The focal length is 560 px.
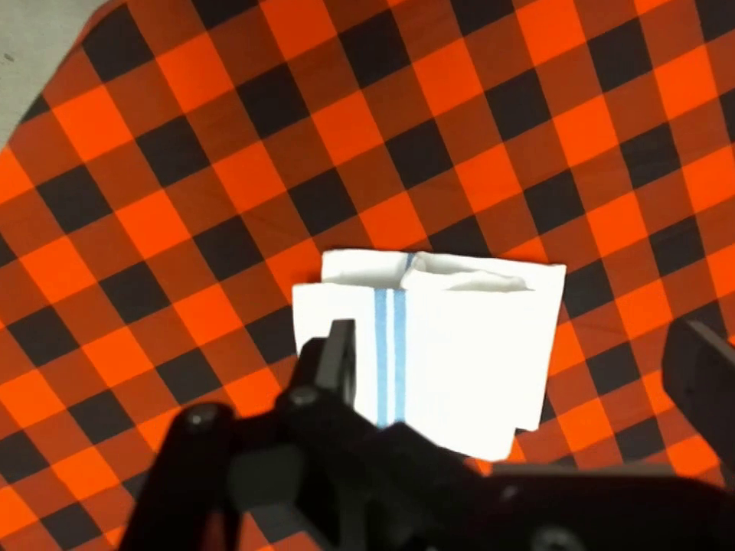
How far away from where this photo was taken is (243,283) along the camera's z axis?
17.53 inches

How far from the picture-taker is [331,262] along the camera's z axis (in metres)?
0.434

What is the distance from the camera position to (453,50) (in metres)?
0.397

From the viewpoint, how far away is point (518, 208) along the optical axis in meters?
0.431

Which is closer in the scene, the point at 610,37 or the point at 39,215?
the point at 610,37

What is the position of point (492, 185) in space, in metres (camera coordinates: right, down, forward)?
(0.096, -0.069, 0.425)

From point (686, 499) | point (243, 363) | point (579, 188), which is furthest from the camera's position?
point (243, 363)

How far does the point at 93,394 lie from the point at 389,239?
272mm

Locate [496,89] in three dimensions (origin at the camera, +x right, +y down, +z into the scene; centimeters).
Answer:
(9.4, -13.6, 40.5)

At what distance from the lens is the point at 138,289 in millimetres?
446

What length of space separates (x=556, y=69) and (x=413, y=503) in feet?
1.282

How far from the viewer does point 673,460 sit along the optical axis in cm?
50.1

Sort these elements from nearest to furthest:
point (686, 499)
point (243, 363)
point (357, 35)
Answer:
point (686, 499)
point (357, 35)
point (243, 363)

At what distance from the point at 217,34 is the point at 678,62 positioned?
33.1cm

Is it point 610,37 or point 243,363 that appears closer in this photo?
point 610,37

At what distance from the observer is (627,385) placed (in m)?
0.477

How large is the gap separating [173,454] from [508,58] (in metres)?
0.378

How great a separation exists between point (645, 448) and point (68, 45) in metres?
1.203

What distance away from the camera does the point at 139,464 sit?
0.491 metres

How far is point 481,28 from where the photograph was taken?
39.3cm

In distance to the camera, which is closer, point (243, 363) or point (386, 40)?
point (386, 40)

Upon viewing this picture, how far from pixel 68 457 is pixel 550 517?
0.509 meters

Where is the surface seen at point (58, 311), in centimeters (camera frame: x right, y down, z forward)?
(-23.8, 2.8, 45.0)
